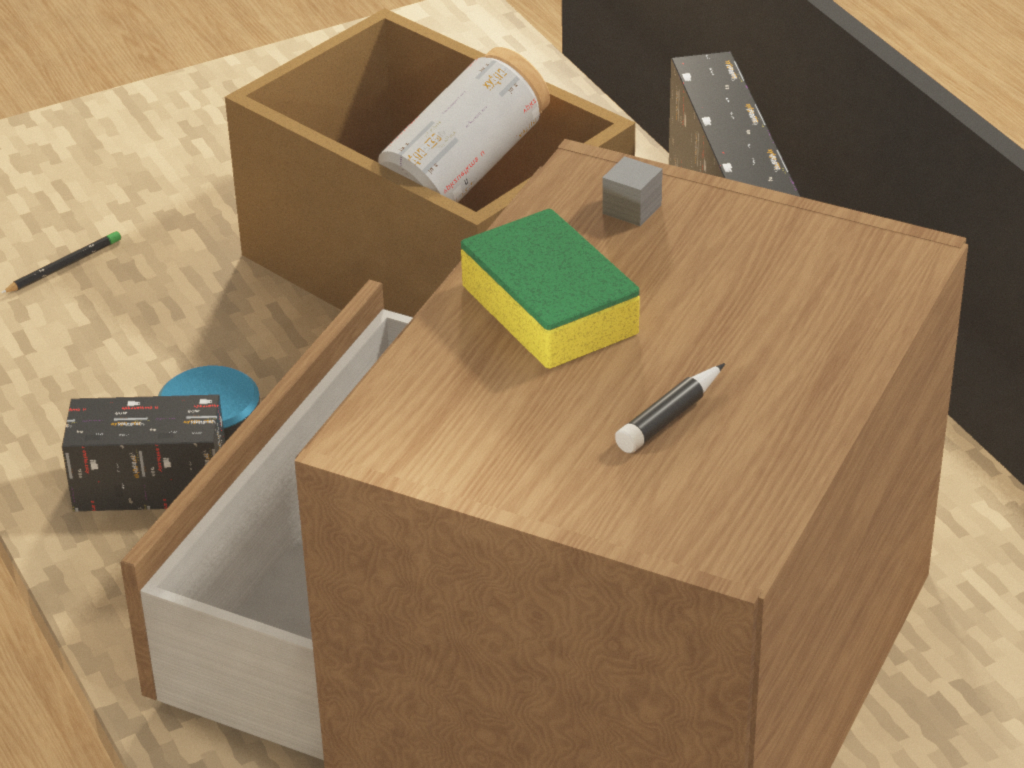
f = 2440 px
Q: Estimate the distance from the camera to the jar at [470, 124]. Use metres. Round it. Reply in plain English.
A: Depth: 2.0 metres.
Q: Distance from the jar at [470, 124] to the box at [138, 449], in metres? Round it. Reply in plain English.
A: Close to 0.4 metres.
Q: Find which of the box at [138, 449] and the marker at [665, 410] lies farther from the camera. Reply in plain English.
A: The box lies farther out.
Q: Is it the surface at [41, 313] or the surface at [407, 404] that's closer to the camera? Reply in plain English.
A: It's the surface at [407, 404].
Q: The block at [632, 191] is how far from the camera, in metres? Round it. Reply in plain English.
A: Somewhere near 1.7 metres.
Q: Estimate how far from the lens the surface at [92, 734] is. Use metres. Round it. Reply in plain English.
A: Depth: 3.0 metres.
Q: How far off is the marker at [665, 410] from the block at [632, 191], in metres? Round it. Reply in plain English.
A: 0.2 metres
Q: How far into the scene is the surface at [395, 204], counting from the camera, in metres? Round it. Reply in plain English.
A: About 2.0 metres.
